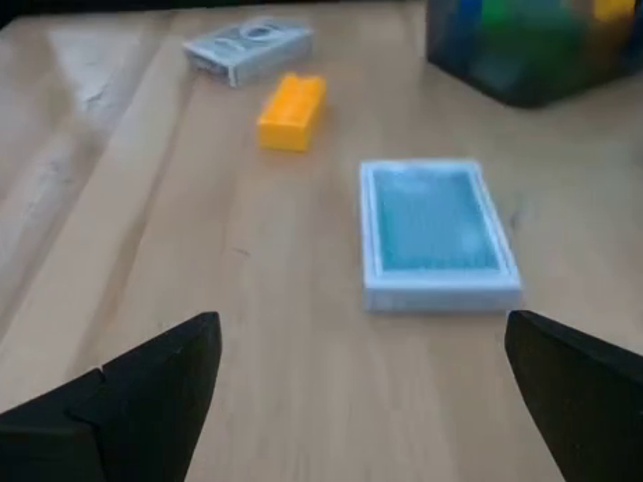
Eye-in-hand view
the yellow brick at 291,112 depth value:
29.0 cm
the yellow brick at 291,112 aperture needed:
3.4 cm
